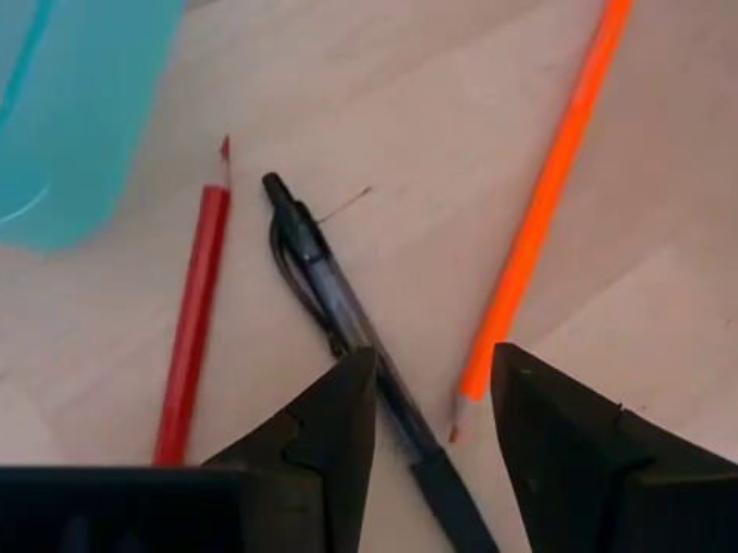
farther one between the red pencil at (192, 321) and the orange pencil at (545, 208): The orange pencil
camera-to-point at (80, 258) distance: 13.2 centimetres
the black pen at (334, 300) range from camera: 13.9 centimetres
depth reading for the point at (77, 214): 13.0 centimetres
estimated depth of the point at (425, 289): 15.1 centimetres
